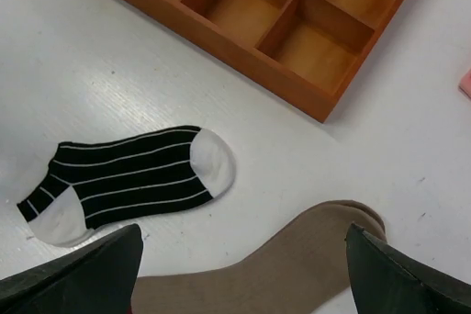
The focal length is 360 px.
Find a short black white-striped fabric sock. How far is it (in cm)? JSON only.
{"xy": [173, 169], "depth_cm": 34.3}
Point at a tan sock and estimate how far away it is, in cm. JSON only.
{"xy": [236, 313], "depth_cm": 32.7}
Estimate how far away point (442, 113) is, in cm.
37.9
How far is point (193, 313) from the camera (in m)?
0.326
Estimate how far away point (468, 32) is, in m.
0.396
